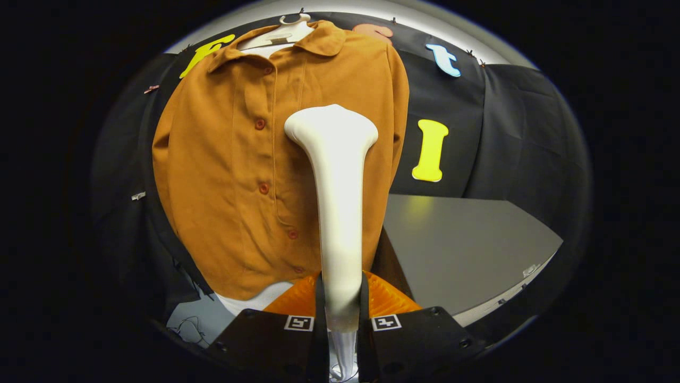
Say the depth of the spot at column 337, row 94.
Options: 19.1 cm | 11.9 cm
19.1 cm
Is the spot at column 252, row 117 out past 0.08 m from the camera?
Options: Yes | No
Yes
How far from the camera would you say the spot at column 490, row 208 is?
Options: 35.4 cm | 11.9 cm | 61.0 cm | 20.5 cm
35.4 cm
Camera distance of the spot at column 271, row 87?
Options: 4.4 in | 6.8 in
6.8 in
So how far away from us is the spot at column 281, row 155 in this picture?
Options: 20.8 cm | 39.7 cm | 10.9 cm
20.8 cm
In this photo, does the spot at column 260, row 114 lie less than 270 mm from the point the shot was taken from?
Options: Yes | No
Yes
